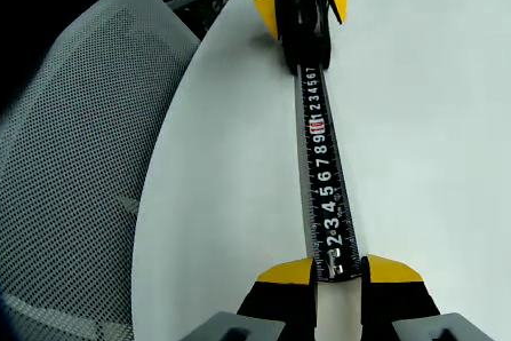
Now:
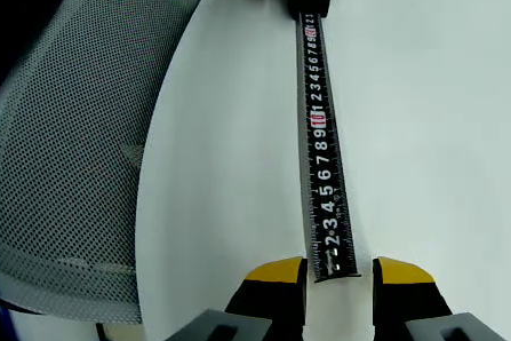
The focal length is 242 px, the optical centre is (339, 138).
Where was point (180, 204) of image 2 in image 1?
[178, 273]
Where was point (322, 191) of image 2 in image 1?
moved
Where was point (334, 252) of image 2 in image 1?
moved
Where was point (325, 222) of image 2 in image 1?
moved
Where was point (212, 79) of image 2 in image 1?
[207, 137]
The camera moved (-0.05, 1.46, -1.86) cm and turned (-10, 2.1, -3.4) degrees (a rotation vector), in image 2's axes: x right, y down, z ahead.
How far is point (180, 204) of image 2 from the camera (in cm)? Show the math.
Same point in image 1: (178, 273)
Lens distortion: too large to triangulate
Depth by eye ~ 14.6 cm
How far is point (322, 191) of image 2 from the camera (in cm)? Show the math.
Same point in image 1: it moved, so can't triangulate
Depth by eye ~ 14.6 cm
